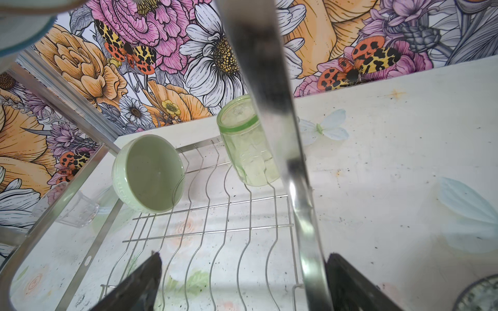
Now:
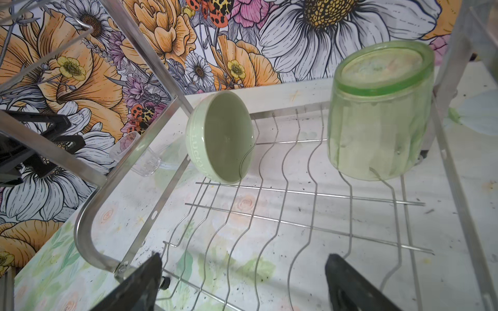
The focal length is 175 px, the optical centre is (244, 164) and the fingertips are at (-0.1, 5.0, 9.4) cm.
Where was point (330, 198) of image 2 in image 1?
[239, 205]
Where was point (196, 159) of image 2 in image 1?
[123, 197]
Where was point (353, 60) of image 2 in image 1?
[228, 108]
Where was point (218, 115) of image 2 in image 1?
[143, 155]
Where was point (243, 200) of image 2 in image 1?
[175, 223]
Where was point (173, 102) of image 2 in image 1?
[101, 148]
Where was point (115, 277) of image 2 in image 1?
out of view
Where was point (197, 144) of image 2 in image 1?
[121, 184]
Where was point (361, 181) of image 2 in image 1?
[257, 187]
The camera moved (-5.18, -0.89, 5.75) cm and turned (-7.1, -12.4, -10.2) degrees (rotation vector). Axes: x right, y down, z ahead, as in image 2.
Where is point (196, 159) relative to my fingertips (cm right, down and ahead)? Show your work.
Match in image 1: (123, 197)
Lens distortion: small
With the camera's turn undone = (123, 197) rotated by (7.1, 12.4, 10.2) degrees = (171, 156)
Shift in x = 171 - 196 = -25 px
Pixels from centre = 171 - 244 = -73 px
Depth = (focal length · move right - pixels from centre · move ahead) / shift = (175 · (-5.18) - (-73) · 5.75) / (-25) = (-906.5 - (-419.75)) / (-25) = -486.75 / (-25) = 19.5 cm
Right of the camera = (x - centre x) · depth / focal length = (196 - 244) · 19.5 / 175 = -5.3 cm
Down from the camera = (y - centre y) · depth / focal length = (159 - 164) · 19.5 / 175 = -0.6 cm
Offset = (right, down, depth) - fingertips = (-5.3, -0.6, 19.5) - (-0.1, 5.0, 9.4) = (-5.2, -5.6, 10.1) cm
Between the fingers? no
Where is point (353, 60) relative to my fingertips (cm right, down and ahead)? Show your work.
Match in image 1: (228, 108)
Lens distortion: small
With the camera's turn undone = (228, 108) rotated by (7.1, 12.4, 10.2) degrees = (279, 84)
Shift in x = 279 - 353 = -74 px
Pixels from centre = 279 - 244 = 35 px
Depth = (focal length · move right - pixels from centre · move ahead) / shift = (175 · (-5.18) - 35 · 5.75) / (-74) = (-906.5 - 201.25) / (-74) = -1107.75 / (-74) = 15.0 cm
Right of the camera ≈ 9.4 cm
Down from the camera ≈ -8.4 cm
Offset = (right, down, depth) - fingertips = (9.4, -8.4, 15.0) - (-0.1, 5.0, 9.4) = (9.5, -13.4, 5.6) cm
Between the fingers? no
